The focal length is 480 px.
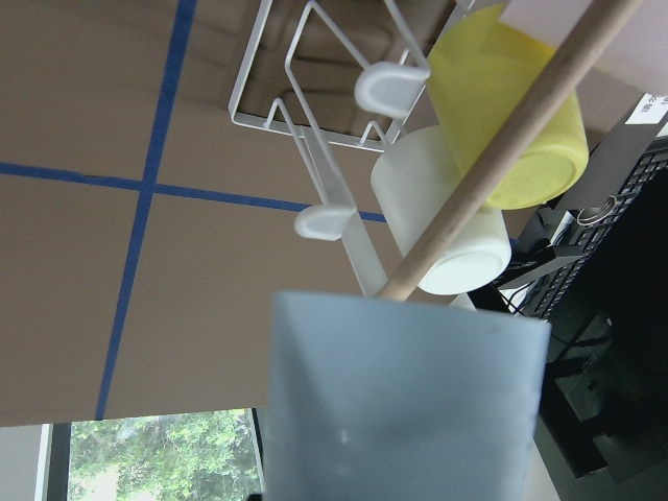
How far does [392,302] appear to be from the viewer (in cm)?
10.7

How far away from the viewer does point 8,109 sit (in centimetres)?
29.4

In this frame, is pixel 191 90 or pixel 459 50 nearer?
pixel 459 50

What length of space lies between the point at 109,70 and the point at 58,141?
6.4 cm

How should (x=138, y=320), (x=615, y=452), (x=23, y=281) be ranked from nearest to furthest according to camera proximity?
(x=23, y=281)
(x=138, y=320)
(x=615, y=452)

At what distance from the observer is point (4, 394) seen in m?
0.515

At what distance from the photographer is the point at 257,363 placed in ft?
2.026

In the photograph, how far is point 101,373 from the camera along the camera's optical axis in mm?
537

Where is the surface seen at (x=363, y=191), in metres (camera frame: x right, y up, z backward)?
(0.026, 0.052, -0.438)

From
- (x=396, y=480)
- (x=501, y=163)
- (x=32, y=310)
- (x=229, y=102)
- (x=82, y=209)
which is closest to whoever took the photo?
(x=396, y=480)

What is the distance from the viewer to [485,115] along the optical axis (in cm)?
22.6

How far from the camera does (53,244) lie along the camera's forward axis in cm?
38.3

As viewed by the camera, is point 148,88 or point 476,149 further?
point 148,88

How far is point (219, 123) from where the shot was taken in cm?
34.4

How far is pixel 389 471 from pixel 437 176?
0.184 meters

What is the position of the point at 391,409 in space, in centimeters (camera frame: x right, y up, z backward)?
(1.3, -3.6, -10.8)

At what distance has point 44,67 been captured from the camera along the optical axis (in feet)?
0.926

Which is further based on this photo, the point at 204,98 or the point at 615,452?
the point at 615,452

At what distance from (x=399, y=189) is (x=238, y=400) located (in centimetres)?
50.1

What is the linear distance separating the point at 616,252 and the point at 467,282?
36.0 centimetres

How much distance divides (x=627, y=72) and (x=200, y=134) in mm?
262

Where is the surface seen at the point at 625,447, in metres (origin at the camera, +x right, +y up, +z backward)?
(0.341, -0.233, -0.564)

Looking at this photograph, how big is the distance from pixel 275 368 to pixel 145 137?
0.264 meters
